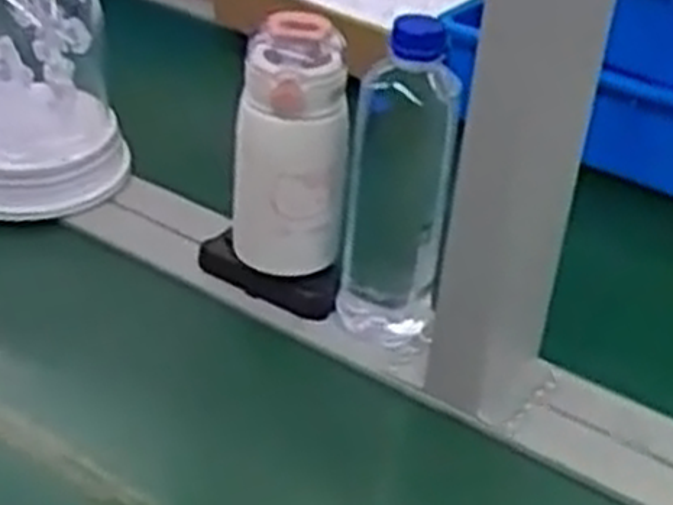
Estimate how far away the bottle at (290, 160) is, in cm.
75.5
